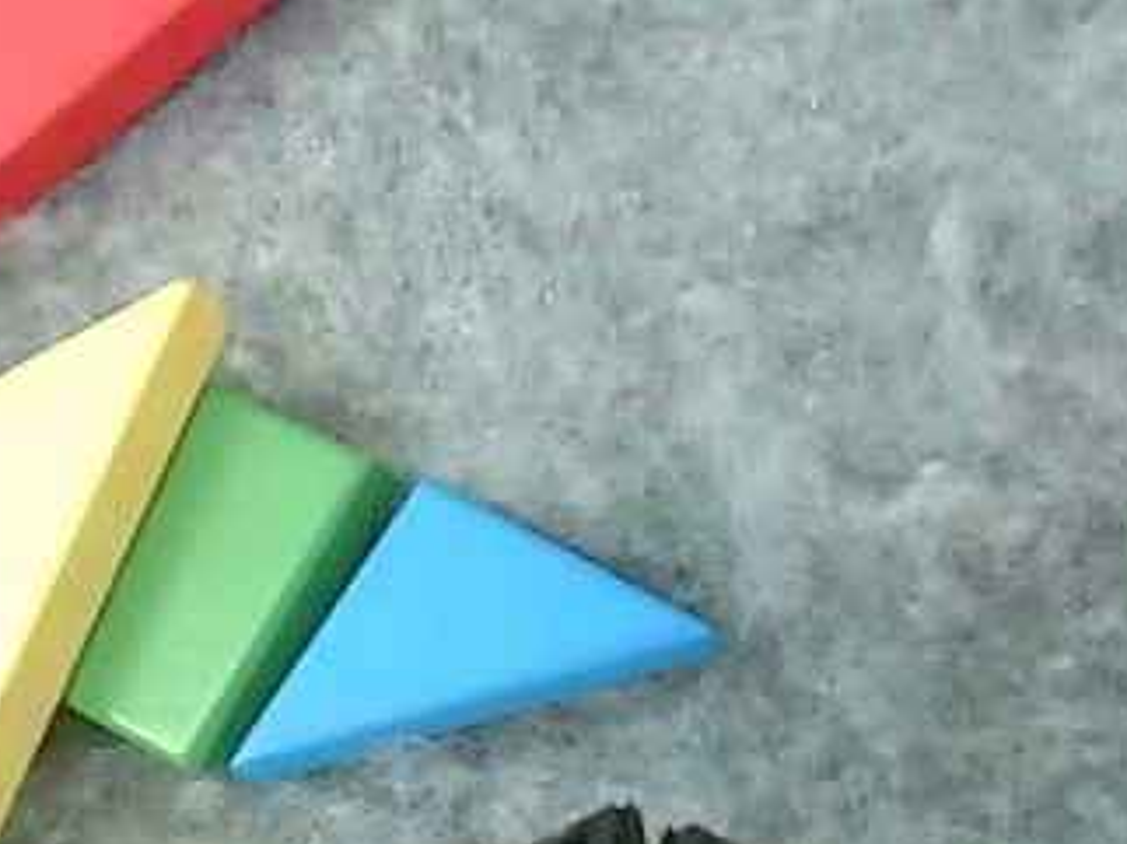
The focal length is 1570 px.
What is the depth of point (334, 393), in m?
0.170
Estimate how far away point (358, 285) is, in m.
0.172
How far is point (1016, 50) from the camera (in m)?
0.165
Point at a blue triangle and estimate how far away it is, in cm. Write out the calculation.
Position in the image: (456, 628)
Edge pixels: (415, 489), (479, 722)
Apparent size = sqrt((479 - 415)**2 + (722 - 489)**2) = 242 px
Physical size ~ 2.4 cm
Distance = focal length * physical size / apparent size = 1570 * 2.4 / 242 = 15.6 cm
